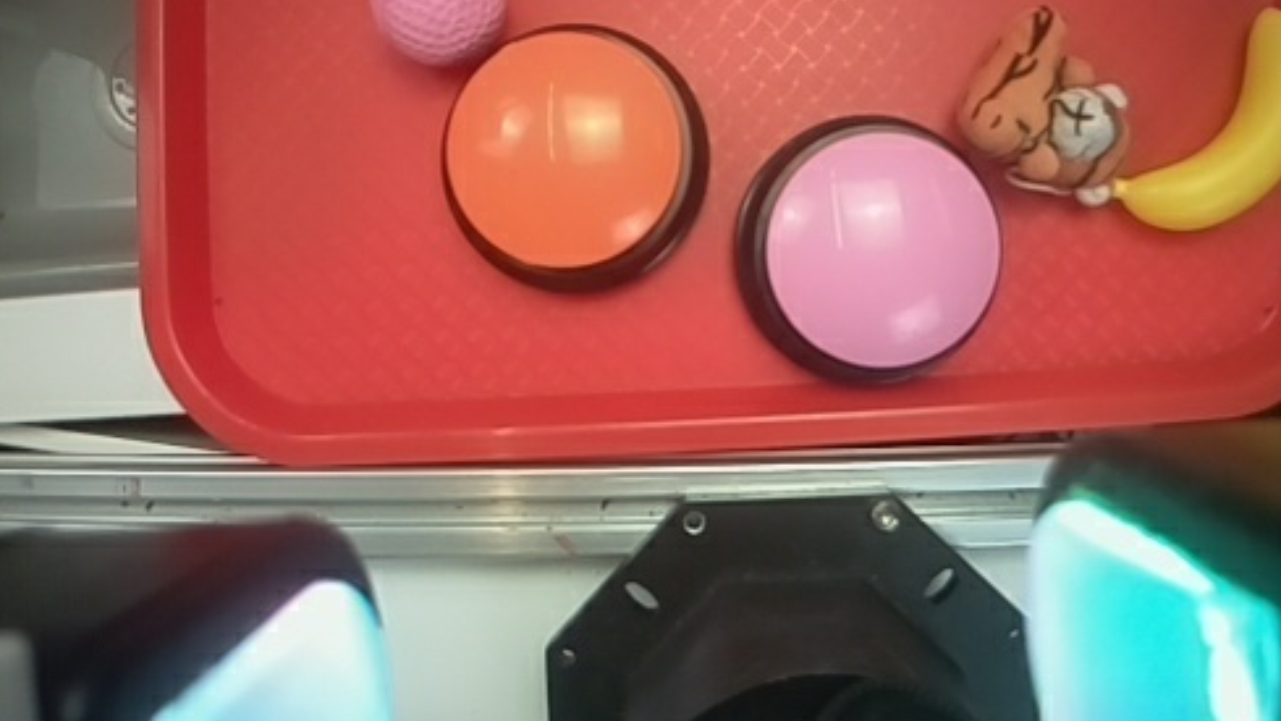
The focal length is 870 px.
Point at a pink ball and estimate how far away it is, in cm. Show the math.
Position in the image: (438, 1)
Edges: (370, 1), (506, 1)
Apparent size = 506 - 370 = 136 px
True size ≈ 4.1 cm
Distance from the camera = focal length * true size / apparent size = 870 * 4.1 / 136 = 26.2 cm
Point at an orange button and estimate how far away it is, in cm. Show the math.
Position in the image: (572, 150)
Edges: (575, 27), (575, 289)
Apparent size = 289 - 27 = 262 px
True size ≈ 8.0 cm
Distance from the camera = focal length * true size / apparent size = 870 * 8.0 / 262 = 26.6 cm
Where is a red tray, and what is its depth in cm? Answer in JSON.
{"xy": [711, 386], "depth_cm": 28.6}
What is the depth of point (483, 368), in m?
0.29
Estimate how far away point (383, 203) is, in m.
0.29
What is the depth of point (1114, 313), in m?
0.29
